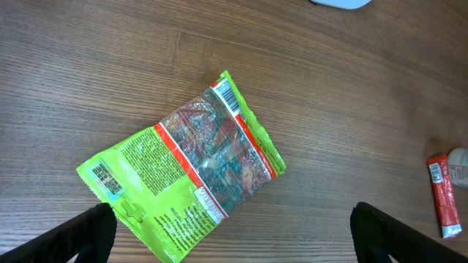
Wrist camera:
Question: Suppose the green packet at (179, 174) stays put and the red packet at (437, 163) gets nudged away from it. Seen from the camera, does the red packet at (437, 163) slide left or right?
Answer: right

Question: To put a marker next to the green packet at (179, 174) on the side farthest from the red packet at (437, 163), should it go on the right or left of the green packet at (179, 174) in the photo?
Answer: left

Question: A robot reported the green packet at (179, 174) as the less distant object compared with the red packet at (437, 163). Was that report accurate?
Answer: yes

